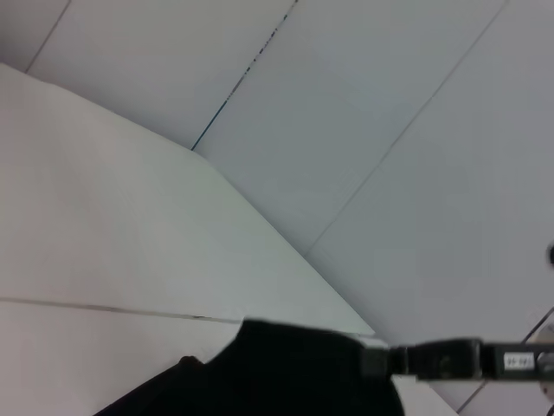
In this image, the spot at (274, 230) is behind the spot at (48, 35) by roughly 0.148 m.
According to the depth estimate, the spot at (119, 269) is 0.489 m from the camera.
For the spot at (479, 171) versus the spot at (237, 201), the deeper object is the spot at (237, 201).
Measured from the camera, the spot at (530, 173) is 0.836 m away.
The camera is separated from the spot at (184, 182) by 0.879 m.
